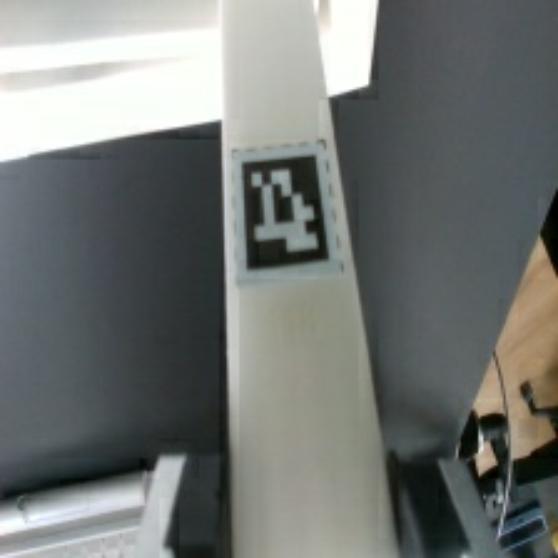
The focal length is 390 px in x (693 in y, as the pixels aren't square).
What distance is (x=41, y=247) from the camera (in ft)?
0.876

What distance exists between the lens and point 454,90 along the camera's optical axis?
24.8 cm

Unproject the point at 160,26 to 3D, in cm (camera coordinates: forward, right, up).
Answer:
(18.2, -5.6, 6.5)

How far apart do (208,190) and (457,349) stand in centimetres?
27.2

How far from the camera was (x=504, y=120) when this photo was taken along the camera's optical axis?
0.265 metres

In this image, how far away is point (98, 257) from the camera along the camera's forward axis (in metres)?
0.278

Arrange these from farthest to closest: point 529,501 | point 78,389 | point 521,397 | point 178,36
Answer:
point 521,397 → point 529,501 → point 78,389 → point 178,36

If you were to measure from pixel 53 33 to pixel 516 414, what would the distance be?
98.43 inches

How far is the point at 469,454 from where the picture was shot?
1.834 feet

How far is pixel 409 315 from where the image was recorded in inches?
14.01

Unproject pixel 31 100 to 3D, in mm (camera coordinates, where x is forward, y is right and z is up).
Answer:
(183, -117, 46)

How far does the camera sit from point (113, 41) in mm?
179

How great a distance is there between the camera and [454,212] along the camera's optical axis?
300 millimetres

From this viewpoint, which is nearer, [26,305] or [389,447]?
[26,305]

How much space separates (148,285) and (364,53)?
187 mm

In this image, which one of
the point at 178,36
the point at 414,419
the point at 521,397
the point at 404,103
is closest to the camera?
the point at 178,36

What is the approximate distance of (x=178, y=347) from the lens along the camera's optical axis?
0.337 m

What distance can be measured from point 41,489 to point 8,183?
0.850 feet

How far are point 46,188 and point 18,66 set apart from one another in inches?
2.93

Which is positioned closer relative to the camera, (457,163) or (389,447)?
(457,163)

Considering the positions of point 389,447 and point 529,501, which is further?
point 529,501

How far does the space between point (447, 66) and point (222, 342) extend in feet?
0.693

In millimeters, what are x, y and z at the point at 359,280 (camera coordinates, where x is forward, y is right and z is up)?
(324, 63, -3)
